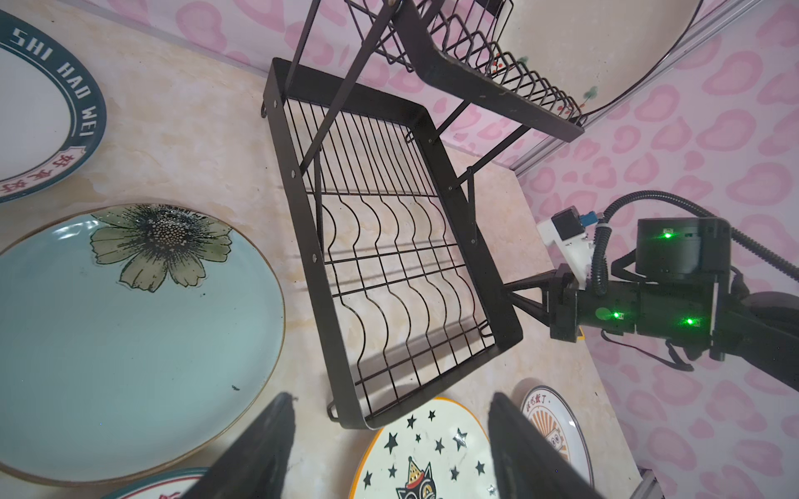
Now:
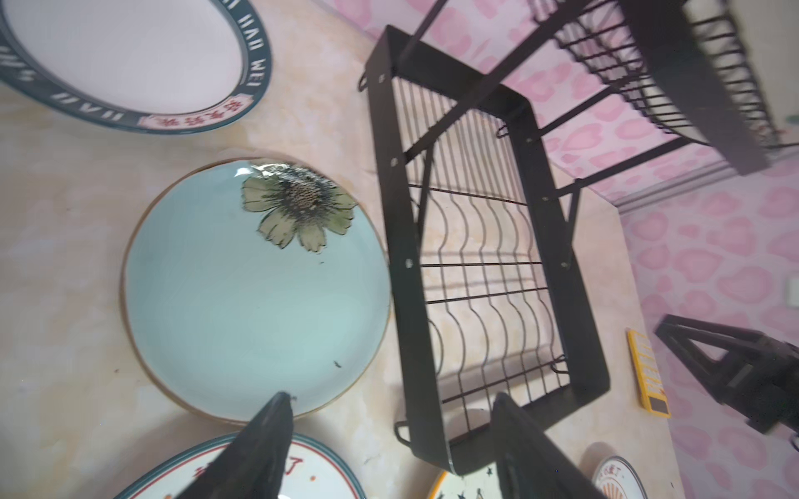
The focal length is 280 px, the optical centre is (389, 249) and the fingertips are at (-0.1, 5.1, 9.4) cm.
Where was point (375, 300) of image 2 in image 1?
[268, 315]
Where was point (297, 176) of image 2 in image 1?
[157, 216]
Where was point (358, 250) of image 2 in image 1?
[242, 273]
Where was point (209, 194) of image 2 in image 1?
[50, 256]
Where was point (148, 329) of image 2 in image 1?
out of view
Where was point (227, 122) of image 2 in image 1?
[55, 179]
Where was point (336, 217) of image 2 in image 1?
[213, 246]
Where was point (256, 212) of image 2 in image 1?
[113, 263]
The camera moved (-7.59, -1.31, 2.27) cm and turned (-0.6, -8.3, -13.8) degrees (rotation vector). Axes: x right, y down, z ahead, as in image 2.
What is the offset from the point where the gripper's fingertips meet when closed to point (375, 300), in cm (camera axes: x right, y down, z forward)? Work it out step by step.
Same point in image 1: (268, 315)
Lens distortion: small
Without the rotation = (268, 315) rotated by (0.6, 8.3, 13.8) degrees = (302, 284)
Shift in x = 302 - 375 = -73 px
Pixels from centre = 302 - 389 = -87 px
Depth = (focal length * move right - pixels from centre * move ahead) / shift = (280 * (-7.59) - (-87) * 2.27) / (-73) = (-2125.2 - (-197.49)) / (-73) = -1927.71 / (-73) = 26.4 cm
Right of the camera: about -1.3 cm
Down from the camera: about 4.5 cm
From the fingertips = (right, down, depth) - fingertips = (-1.3, 4.5, 26.4) - (-0.1, 5.1, 9.4) = (-1.2, -0.6, 17.0) cm
Between the fingers? no
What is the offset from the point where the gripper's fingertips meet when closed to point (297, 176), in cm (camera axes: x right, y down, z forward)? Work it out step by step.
Same point in image 1: (157, 216)
Lens distortion: small
Without the rotation = (157, 216) rotated by (0.6, 8.3, 13.8) degrees = (231, 172)
Shift in x = 231 - 297 = -66 px
Pixels from centre = 231 - 389 = -158 px
Depth = (focal length * move right - pixels from centre * move ahead) / shift = (280 * (-7.59) - (-158) * 2.27) / (-66) = (-2125.2 - (-358.66)) / (-66) = -1766.54 / (-66) = 26.8 cm
Right of the camera: about -8.8 cm
Down from the camera: about -6.5 cm
From the fingertips = (right, down, depth) - fingertips = (-8.8, -6.5, 26.8) - (-0.1, 5.1, 9.4) = (-8.7, -11.6, 17.4) cm
Between the fingers? no
